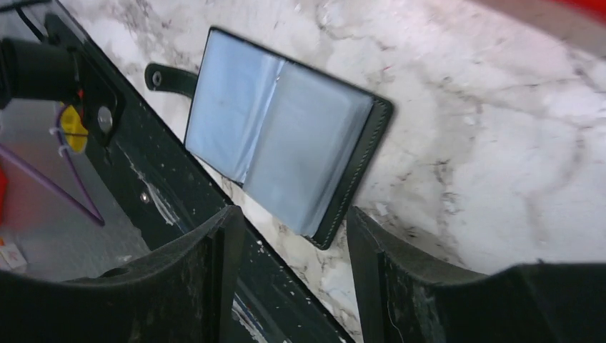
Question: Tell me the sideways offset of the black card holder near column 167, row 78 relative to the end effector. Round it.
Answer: 4 in left.

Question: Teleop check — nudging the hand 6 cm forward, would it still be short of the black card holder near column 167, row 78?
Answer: Yes.

